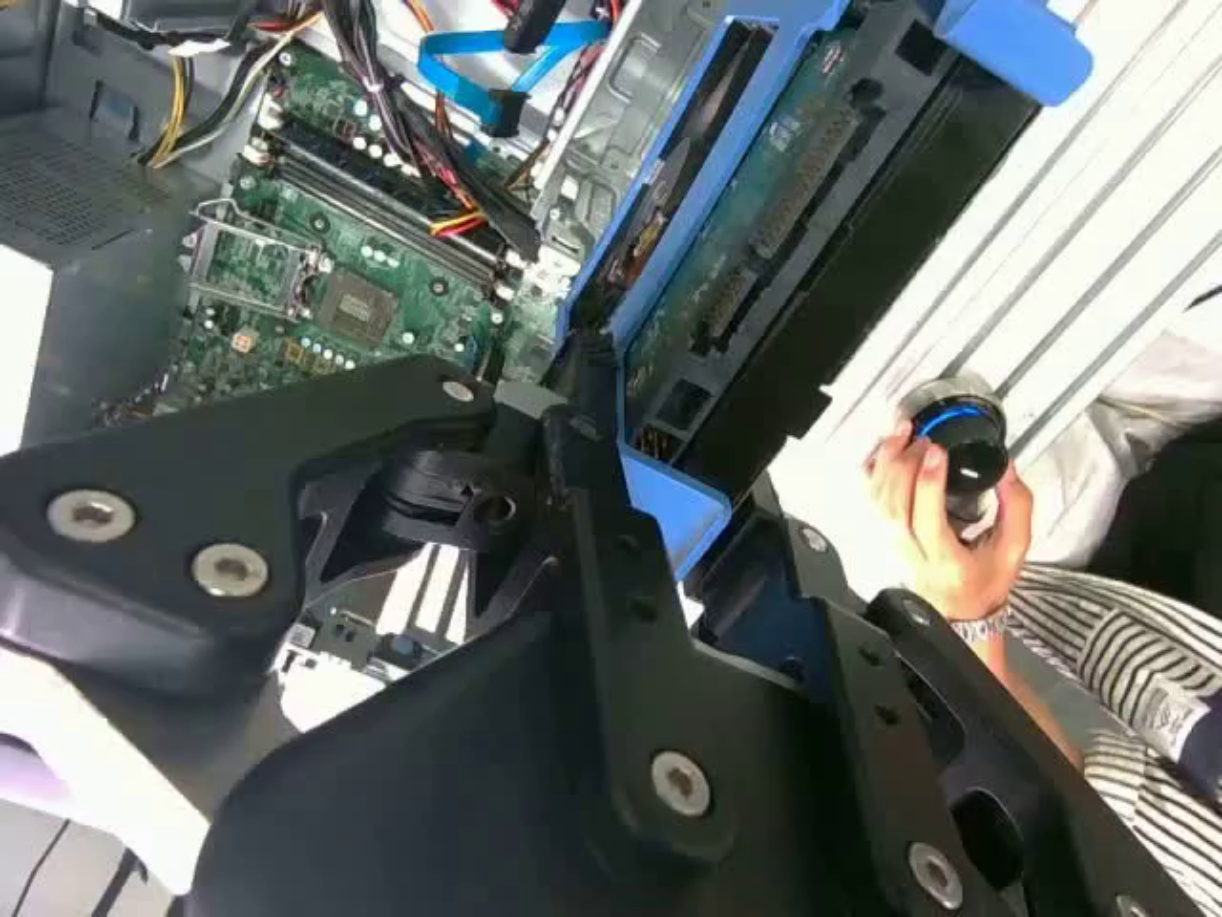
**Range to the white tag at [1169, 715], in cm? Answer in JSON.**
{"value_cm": 66.4}

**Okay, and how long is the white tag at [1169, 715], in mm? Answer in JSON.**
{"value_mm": 59}

